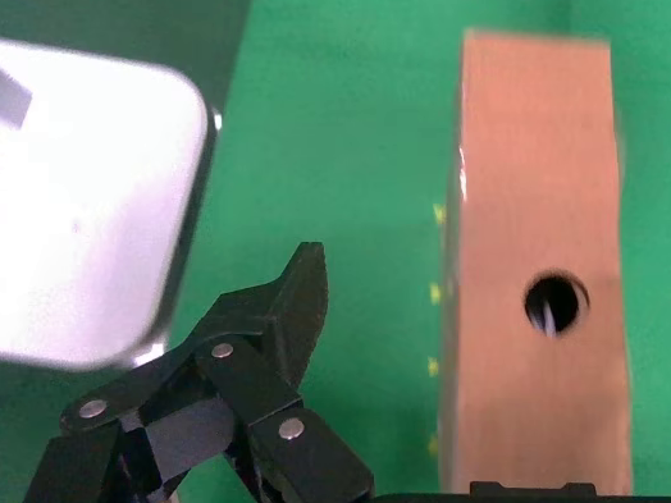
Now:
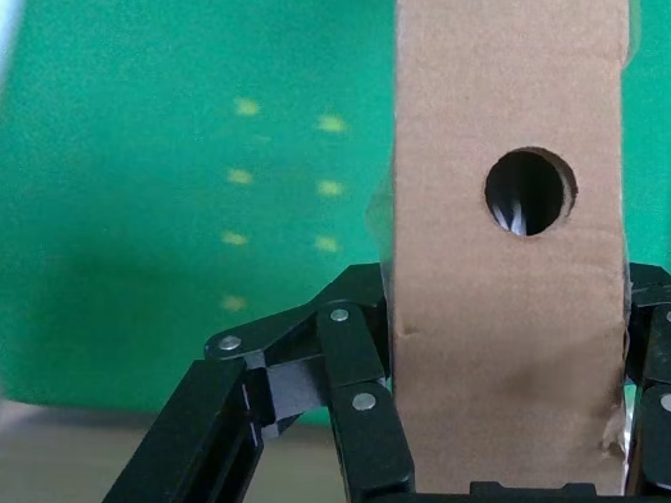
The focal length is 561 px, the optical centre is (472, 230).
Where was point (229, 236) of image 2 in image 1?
[426, 354]
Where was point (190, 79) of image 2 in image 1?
[377, 181]
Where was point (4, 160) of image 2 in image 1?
[198, 282]
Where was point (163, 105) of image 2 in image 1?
[350, 211]
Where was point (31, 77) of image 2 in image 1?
[224, 193]
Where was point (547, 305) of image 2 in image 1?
moved
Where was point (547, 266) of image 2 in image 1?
moved
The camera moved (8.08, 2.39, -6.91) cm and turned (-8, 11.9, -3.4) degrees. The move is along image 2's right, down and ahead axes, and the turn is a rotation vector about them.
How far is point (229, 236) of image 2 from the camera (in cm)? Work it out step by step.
Same point in image 1: (426, 354)
Lens distortion: small
Without the rotation = (426, 354) rotated by (8, -11.9, 3.4) degrees = (302, 270)
Shift in x = 302 - 229 = 73 px
Pixels from centre = 302 - 472 = -170 px
Depth = (focal length · move right - pixels from centre · move ahead) / shift = (561 · 8.08 - (-170) · (-6.91)) / 73 = (4532.88 - 1174.7) / 73 = 3358.18 / 73 = 46.0 cm
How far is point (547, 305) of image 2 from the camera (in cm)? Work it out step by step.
Same point in image 1: it moved, so can't triangulate
Estimated depth ≈ 11.7 cm
